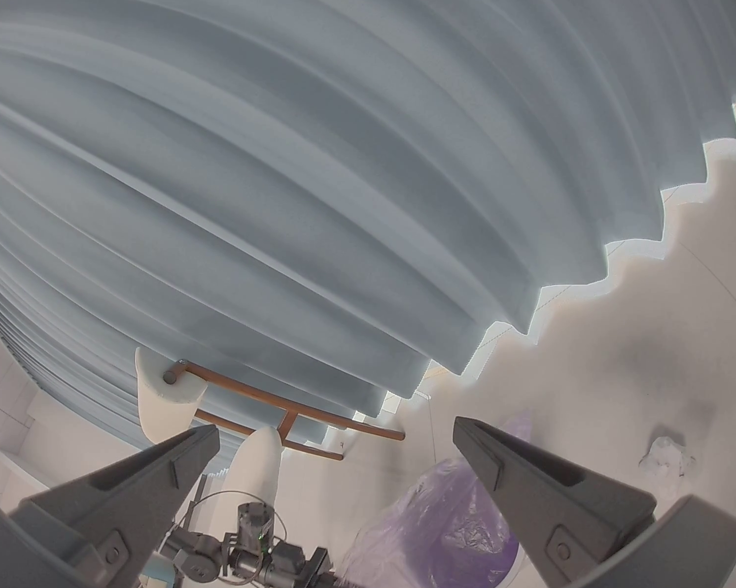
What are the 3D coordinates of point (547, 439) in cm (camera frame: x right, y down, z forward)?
(38.6, 29.6, 43.3)

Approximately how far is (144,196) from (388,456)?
995 millimetres

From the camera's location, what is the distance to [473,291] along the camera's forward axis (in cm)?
54.4

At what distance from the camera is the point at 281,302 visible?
1.923 feet

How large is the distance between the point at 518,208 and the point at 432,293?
0.261 m

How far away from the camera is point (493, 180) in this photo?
39.7 centimetres

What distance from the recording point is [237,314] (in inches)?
21.63

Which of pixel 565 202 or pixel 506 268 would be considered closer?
pixel 565 202

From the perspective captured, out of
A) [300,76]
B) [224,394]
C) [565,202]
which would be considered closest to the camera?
[300,76]

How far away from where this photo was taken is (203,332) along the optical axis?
1.990 ft

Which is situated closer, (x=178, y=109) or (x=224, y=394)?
(x=178, y=109)

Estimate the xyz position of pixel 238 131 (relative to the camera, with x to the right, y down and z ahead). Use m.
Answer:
(-0.213, -0.280, 0.359)

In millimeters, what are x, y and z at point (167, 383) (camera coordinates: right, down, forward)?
(-374, 167, 377)

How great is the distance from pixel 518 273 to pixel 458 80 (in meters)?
0.408

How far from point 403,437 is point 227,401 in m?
0.644

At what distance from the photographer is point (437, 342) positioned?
2.035 feet

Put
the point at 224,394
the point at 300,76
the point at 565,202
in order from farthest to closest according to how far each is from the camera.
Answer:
the point at 224,394, the point at 565,202, the point at 300,76

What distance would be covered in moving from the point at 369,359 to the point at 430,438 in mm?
296

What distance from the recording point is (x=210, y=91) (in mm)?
276

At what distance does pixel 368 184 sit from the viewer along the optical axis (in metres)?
0.371

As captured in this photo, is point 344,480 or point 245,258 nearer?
point 245,258

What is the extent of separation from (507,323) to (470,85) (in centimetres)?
52.7

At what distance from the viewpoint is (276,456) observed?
47.4cm
